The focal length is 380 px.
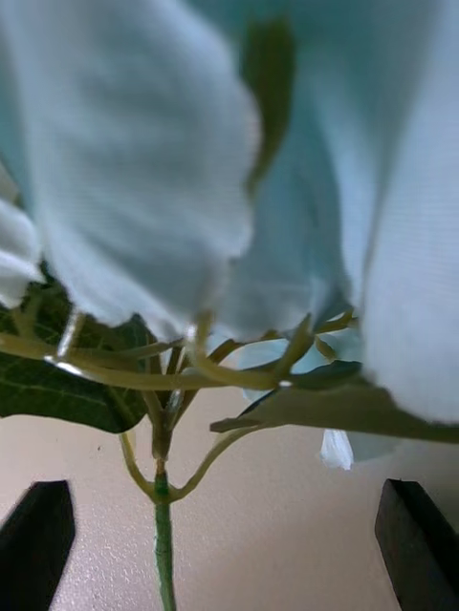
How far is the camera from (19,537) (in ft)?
0.27

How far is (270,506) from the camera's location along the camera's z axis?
13.5cm

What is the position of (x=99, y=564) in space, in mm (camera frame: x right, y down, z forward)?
(-72, 147, 210)

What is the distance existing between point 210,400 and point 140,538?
89mm

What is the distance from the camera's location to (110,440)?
209 mm

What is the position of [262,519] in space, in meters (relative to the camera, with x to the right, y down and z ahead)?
(0.013, 0.079, 0.137)

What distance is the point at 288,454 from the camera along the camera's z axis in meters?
0.13

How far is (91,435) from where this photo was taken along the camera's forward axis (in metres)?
0.22

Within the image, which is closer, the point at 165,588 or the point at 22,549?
the point at 22,549

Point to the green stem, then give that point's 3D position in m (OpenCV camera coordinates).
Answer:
[163, 535], at (-0.030, 0.108, 0.174)

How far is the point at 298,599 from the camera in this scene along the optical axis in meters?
0.13

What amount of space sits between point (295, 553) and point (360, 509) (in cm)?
3.2

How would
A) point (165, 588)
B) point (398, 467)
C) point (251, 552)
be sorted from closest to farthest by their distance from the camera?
point (398, 467) → point (251, 552) → point (165, 588)

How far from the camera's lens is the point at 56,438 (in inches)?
10.00

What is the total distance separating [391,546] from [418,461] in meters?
0.02

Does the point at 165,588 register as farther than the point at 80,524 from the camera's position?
No

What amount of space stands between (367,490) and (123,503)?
13.8 centimetres

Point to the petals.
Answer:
(125,163)

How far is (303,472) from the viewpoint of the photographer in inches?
5.00
